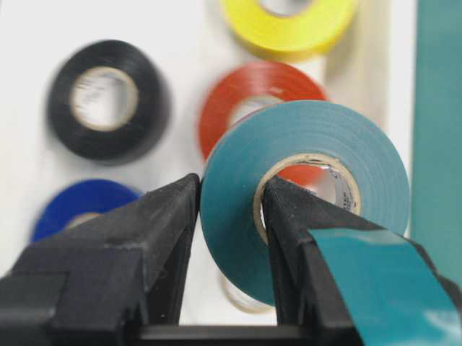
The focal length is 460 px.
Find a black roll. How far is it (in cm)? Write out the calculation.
Pixel: (109, 98)
Endpoints: (68, 60), (148, 149)
Size in pixels = √((148 - 68)² + (149 - 60)²) = 120 px
Real size ≈ 6.8 cm
Depth = focal length × real size / size in pixels = 460 × 6.8 / 120 = 26.1 cm
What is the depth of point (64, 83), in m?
0.26
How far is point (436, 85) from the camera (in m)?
0.25
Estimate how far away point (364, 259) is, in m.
0.08
